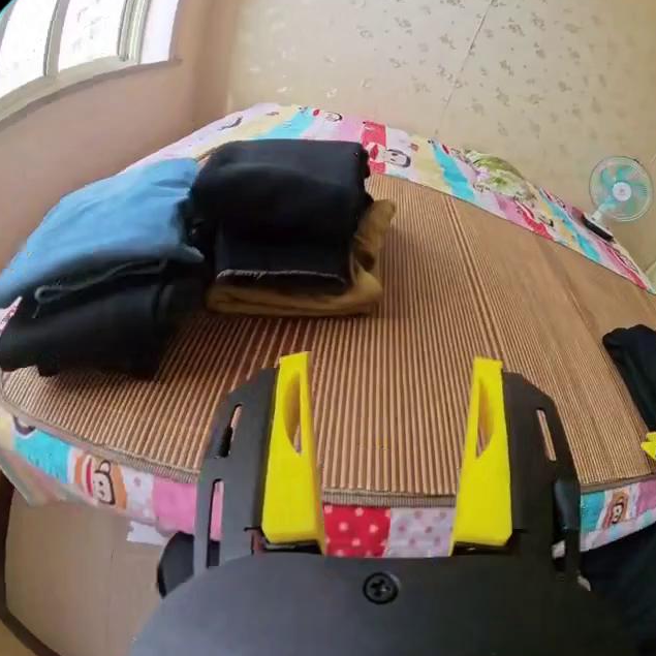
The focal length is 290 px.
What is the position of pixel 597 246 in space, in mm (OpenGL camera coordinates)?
(1207, 432, -939)

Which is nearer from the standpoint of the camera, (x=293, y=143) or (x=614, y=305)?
(x=293, y=143)

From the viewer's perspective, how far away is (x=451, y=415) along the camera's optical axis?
30.2cm

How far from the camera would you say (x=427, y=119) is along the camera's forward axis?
122.7 cm

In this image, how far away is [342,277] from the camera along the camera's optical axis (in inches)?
13.50

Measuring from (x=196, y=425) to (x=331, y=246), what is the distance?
0.792ft

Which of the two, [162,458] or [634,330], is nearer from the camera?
[162,458]

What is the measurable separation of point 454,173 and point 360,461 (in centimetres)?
114.1

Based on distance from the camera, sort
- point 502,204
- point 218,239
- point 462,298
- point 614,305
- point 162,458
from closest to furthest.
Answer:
point 162,458 → point 218,239 → point 462,298 → point 614,305 → point 502,204

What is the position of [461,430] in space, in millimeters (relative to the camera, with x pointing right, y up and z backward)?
(148, -115, -291)

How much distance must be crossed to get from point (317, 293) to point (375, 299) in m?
0.07

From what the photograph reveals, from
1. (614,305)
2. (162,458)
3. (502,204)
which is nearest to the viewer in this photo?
(162,458)

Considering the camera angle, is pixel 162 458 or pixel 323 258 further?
pixel 323 258

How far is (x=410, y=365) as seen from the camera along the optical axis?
347 mm

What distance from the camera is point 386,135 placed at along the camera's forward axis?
3.776 feet

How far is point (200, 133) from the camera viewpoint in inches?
34.71

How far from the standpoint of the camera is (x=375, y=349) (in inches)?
14.13

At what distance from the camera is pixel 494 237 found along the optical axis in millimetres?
672

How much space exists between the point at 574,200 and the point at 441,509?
6.423ft

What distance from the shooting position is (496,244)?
25.38 inches

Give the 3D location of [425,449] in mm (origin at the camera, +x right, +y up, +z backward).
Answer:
(98, -127, -274)

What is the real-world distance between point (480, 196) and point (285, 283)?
88.3cm

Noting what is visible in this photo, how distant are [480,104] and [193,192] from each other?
1.53 metres
